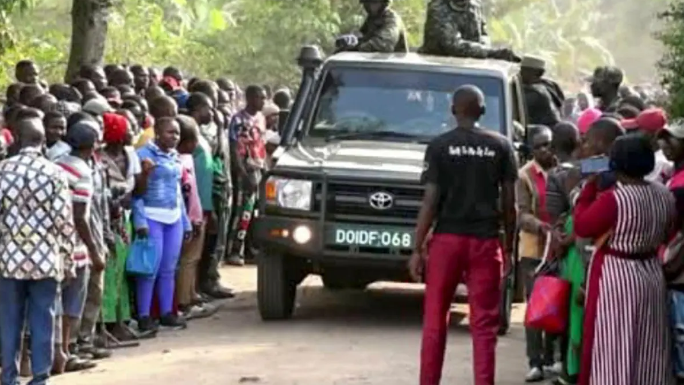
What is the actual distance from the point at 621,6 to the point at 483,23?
198 ft

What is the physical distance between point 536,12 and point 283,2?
31.3 metres

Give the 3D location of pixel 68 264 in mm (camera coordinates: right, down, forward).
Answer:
(-1604, 423, 9959)

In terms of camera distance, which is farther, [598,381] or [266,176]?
[266,176]

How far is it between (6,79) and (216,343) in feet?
31.8

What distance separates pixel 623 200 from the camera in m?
8.31

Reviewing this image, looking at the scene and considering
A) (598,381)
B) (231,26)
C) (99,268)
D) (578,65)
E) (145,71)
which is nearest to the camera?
(598,381)

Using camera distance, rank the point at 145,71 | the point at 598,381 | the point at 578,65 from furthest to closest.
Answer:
the point at 578,65 > the point at 145,71 > the point at 598,381

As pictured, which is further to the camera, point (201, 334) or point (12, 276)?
point (201, 334)

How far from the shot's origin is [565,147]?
1051 centimetres

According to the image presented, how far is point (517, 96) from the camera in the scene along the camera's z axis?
44.6 feet

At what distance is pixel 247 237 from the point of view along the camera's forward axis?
55.9 feet

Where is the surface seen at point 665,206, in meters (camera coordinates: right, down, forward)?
(1.58, 0.07, 8.37)

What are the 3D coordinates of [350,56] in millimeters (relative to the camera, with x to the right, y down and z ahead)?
(64, -1087, 13558)

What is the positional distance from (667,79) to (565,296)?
1.32 metres

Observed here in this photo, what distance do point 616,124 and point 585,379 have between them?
167cm

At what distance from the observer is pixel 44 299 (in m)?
9.64

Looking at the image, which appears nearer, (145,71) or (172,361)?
(172,361)

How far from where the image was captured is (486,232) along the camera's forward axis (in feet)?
29.7

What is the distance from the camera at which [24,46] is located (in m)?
22.6

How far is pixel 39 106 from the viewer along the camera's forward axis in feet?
39.3

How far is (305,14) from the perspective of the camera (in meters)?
33.2

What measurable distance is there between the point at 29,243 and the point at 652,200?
11.4 ft
